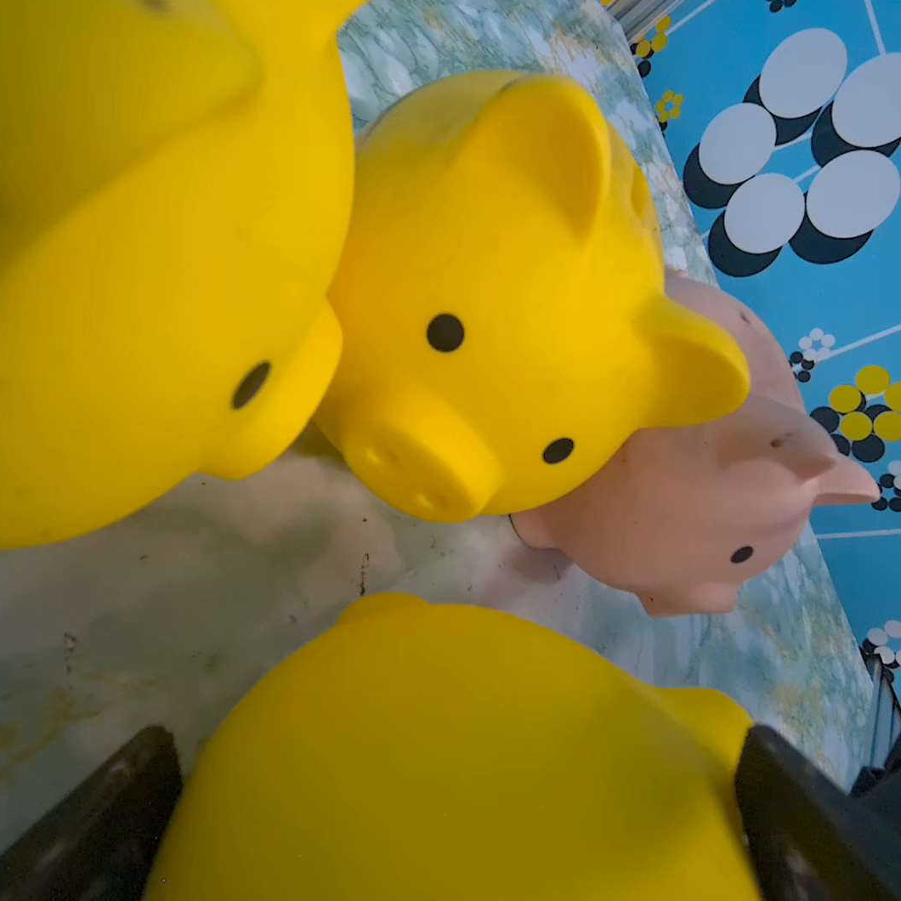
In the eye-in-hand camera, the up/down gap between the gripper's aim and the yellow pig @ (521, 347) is 4.9 cm up.
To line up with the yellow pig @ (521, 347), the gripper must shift right.
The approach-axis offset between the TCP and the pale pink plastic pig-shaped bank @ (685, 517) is 8.7 cm.
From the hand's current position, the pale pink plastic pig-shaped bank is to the right.
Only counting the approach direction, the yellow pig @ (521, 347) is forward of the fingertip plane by 5.5 cm.
